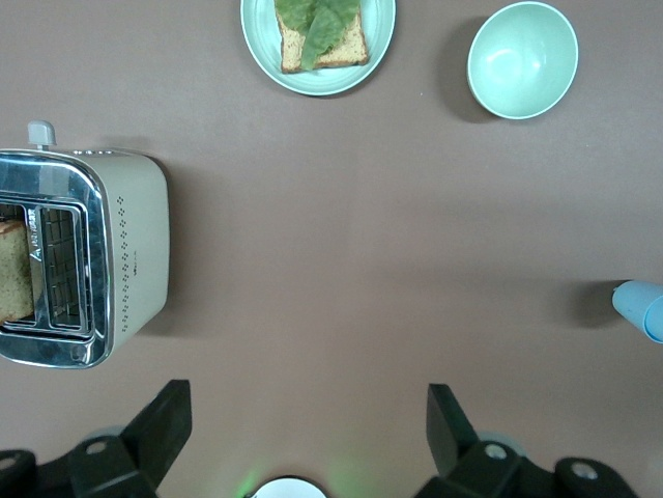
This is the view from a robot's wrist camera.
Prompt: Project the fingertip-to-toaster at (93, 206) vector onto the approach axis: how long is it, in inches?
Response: 10.4

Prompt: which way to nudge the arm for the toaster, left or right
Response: left

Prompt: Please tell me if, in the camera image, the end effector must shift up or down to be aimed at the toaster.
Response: up

